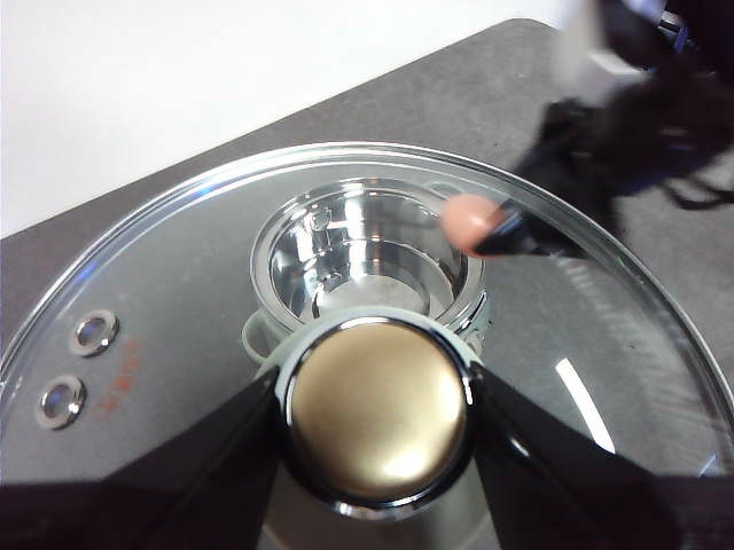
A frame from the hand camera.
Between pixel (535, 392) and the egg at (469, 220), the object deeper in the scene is pixel (535, 392).
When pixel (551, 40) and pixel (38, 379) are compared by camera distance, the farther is pixel (551, 40).
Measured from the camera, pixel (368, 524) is 12.1 centimetres away.
